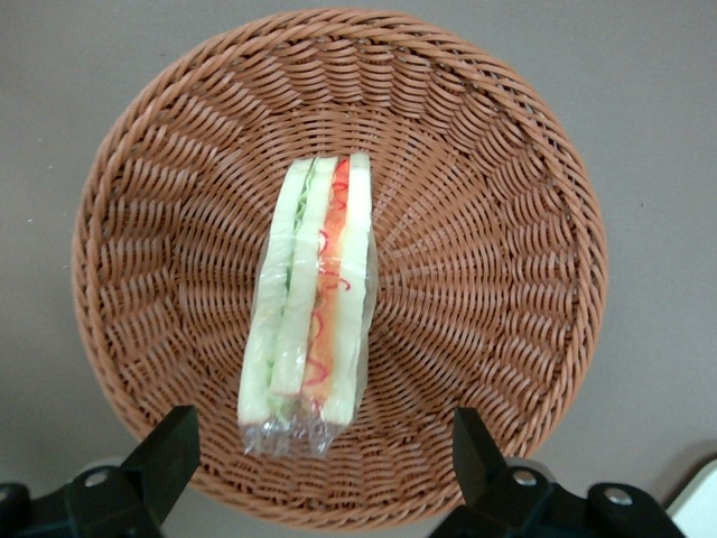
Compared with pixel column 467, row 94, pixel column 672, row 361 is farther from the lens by 74 mm.
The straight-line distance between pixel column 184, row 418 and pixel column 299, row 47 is 184 mm.
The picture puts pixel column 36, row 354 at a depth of 303 mm.
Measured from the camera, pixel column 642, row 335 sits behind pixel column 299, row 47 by 78 mm.
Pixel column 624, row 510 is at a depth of 91 mm.
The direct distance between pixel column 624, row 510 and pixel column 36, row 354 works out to 354 mm.
